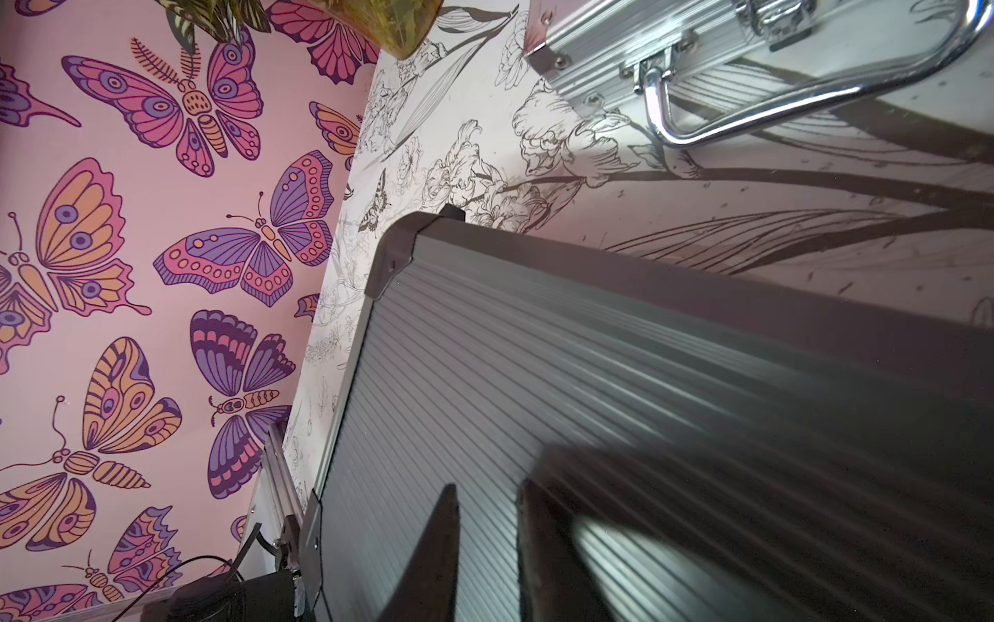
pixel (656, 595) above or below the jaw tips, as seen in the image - below
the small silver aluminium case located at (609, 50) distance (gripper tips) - 19.3 centimeters
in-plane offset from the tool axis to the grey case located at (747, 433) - right by 4.7 centimeters, up by 3.9 centimeters
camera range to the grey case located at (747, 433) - 6.4 centimeters
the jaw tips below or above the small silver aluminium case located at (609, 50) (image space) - below
